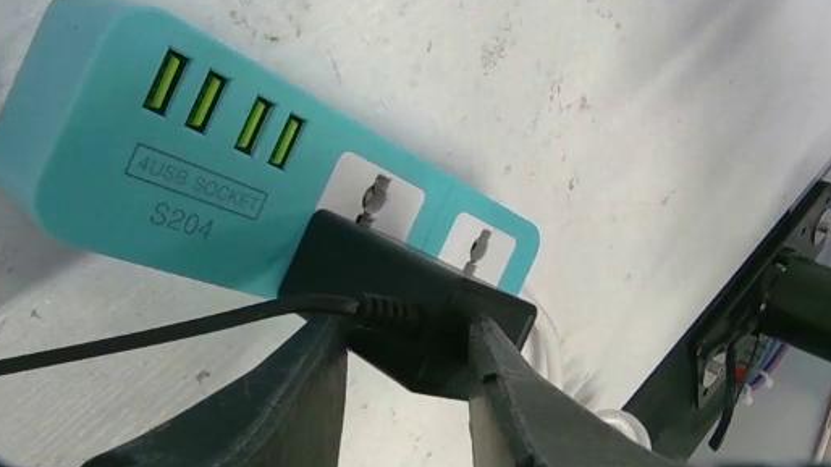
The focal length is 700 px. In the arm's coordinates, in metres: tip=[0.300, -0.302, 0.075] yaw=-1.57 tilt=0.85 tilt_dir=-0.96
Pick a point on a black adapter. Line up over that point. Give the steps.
Black adapter: pixel (353, 262)
Where the gripper would land: (397, 323)
Error right in the picture ≈ 0.002 m
Error up in the picture ≈ 0.007 m
Picture right, in the arm's axes = (cos(yaw), sin(yaw)) = (cos(-1.57), sin(-1.57)) = (0.001, -1.000)
Picture up, in the arm's axes = (-sin(yaw), cos(yaw)) = (1.000, 0.001)
Move = error right · picture right + error up · picture up = 0.002 · (0.001, -1.000) + 0.007 · (1.000, 0.001) = (0.007, -0.002) m
Target = tip + move = (0.300, -0.302) + (0.007, -0.002) = (0.307, -0.304) m
Length of the move = √(0.007² + (-0.002)²) = 0.007 m
Lined up before moving (within 0.02 m)? 0.007 < 0.02, so yes
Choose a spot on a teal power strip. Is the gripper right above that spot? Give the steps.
Teal power strip: pixel (167, 157)
Where the gripper would land: (397, 323)
Error right in the picture ≈ -0.031 m
Error up in the picture ≈ 0.036 m
Picture right, in the arm's axes = (cos(yaw), sin(yaw)) = (cos(-1.57), sin(-1.57)) = (0.001, -1.000)
Picture up, in the arm's axes = (-sin(yaw), cos(yaw)) = (1.000, 0.001)
Move = error right · picture right + error up · picture up = -0.031 · (0.001, -1.000) + 0.036 · (1.000, 0.001) = (0.036, 0.031) m
Target = tip + move = (0.300, -0.302) + (0.036, 0.031) = (0.336, -0.271) m
Length of the move = √(0.036² + 0.031²) = 0.048 m
Lined up (within 0.02 m)? 0.048 ≥ 0.02, so no
